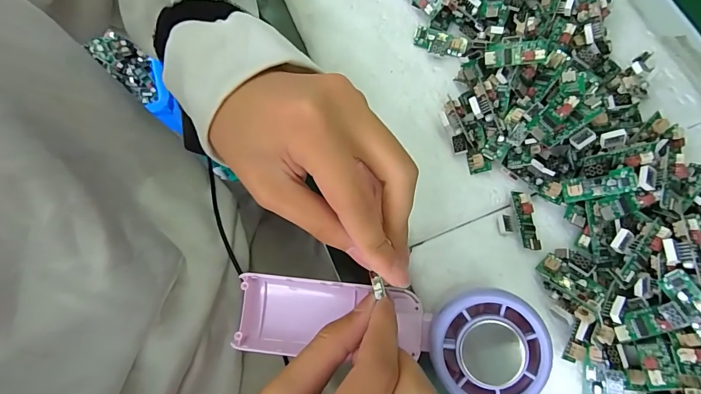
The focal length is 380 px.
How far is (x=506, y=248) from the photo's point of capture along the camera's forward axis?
0.792ft

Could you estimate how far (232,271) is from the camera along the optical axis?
341 millimetres

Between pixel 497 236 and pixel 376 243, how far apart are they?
10.8 centimetres

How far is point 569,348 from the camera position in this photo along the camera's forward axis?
0.212m

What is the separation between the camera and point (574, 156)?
0.239 m

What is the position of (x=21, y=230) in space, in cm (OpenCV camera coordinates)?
(-16.5, 1.7, 20.7)

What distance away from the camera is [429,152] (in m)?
0.264

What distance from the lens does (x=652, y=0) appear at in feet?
0.995

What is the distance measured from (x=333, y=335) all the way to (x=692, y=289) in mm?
192

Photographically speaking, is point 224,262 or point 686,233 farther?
point 224,262

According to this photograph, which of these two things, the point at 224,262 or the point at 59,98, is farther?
the point at 224,262

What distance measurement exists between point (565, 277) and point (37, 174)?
11.72 inches

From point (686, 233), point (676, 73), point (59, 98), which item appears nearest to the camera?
point (686, 233)

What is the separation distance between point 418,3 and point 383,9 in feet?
0.093

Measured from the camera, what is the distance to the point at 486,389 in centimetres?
17.2

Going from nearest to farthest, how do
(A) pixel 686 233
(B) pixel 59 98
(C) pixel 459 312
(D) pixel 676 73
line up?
(C) pixel 459 312
(A) pixel 686 233
(B) pixel 59 98
(D) pixel 676 73

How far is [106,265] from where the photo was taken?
0.241 m

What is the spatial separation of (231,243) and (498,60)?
10.22 inches

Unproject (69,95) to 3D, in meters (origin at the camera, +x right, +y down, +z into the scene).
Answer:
(-0.166, -0.060, 0.243)

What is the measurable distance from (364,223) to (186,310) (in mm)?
193

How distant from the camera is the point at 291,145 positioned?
17.2 cm

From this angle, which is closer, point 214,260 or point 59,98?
point 59,98

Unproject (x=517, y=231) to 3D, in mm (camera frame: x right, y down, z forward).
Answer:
(109, 22, 241)
